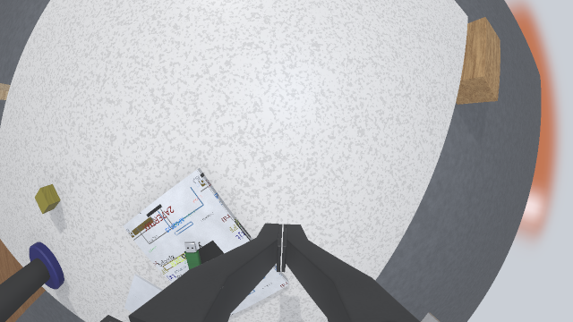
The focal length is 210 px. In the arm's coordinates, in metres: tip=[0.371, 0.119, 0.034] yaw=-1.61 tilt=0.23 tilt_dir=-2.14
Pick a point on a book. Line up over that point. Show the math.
Book: pixel (198, 224)
Where the gripper would land: (266, 194)
Offset right in the image ≈ -0.077 m
Offset up in the image ≈ -0.033 m
Image right, in the arm's axes = (cos(yaw), sin(yaw)) = (cos(-1.61), sin(-1.61)) = (-0.039, -0.999)
Image up, in the arm's axes = (-sin(yaw), cos(yaw)) = (0.999, -0.039)
Move = offset right × image right + offset up × image up = -0.077 × (-0.039, -0.999) + (-0.033) × (0.999, -0.039) = (-0.030, 0.078) m
New position = tip + move = (0.371, 0.119) + (-0.030, 0.078) = (0.341, 0.197) m
Length of the move = √((-0.030)² + 0.078²) = 0.084 m
Lined up to begin with (within 0.02 m)? 0.084 ≥ 0.02, so no
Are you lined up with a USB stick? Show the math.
USB stick: pixel (192, 255)
Where the gripper would land: (266, 194)
Offset right in the image ≈ -0.085 m
Offset up in the image ≈ -0.068 m
Image right, in the arm's axes = (cos(yaw), sin(yaw)) = (cos(-1.61), sin(-1.61)) = (-0.039, -0.999)
Image up, in the arm's axes = (-sin(yaw), cos(yaw)) = (0.999, -0.039)
Move = offset right × image right + offset up × image up = -0.085 × (-0.039, -0.999) + (-0.068) × (0.999, -0.039) = (-0.065, 0.088) m
New position = tip + move = (0.371, 0.119) + (-0.065, 0.088) = (0.306, 0.207) m
Length of the move = √((-0.065)² + 0.088²) = 0.109 m
Lined up (within 0.02 m)? 0.109 ≥ 0.02, so no
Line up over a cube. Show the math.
Cube: pixel (50, 197)
Where the gripper would land: (266, 194)
Offset right in the image ≈ -0.315 m
Offset up in the image ≈ -0.018 m
Image right, in the arm's axes = (cos(yaw), sin(yaw)) = (cos(-1.61), sin(-1.61)) = (-0.039, -0.999)
Image up, in the arm's axes = (-sin(yaw), cos(yaw)) = (0.999, -0.039)
Move = offset right × image right + offset up × image up = -0.315 × (-0.039, -0.999) + (-0.018) × (0.999, -0.039) = (-0.006, 0.315) m
New position = tip + move = (0.371, 0.119) + (-0.006, 0.315) = (0.365, 0.434) m
Length of the move = √((-0.006)² + 0.315²) = 0.315 m
Lined up to begin with (within 0.02 m)? 0.315 ≥ 0.02, so no
